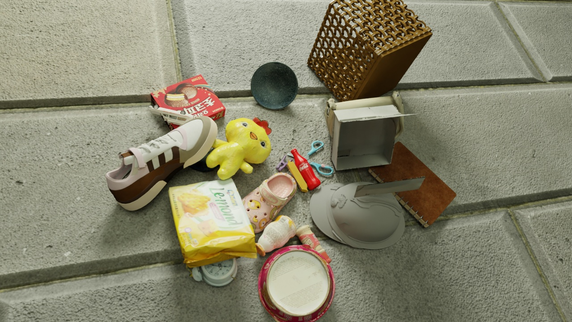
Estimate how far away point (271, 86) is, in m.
1.165
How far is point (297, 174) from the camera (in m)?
1.073
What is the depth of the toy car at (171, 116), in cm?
104.6
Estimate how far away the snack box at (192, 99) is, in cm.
111.8
